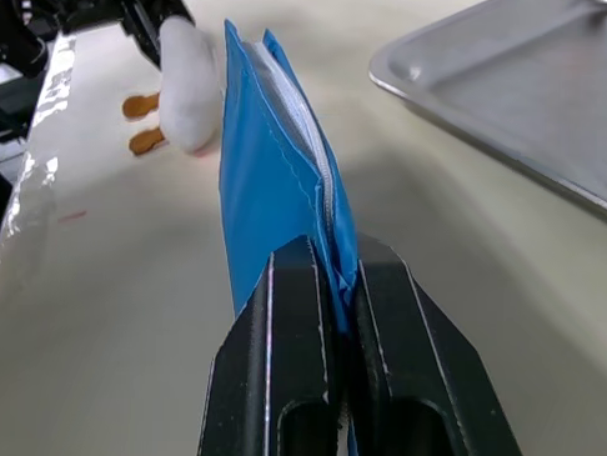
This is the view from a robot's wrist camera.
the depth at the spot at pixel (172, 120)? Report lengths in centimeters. About 27 cm from the camera.
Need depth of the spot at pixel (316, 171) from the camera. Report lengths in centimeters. It's roughly 9 cm from the lens.
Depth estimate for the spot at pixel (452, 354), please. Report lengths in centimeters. Estimated at 7 cm.
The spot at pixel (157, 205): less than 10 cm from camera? No.
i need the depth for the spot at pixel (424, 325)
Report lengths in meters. The camera is 0.07 m from the spot at pixel (424, 325).
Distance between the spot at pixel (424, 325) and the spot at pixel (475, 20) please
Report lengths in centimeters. That's roughly 28 cm.
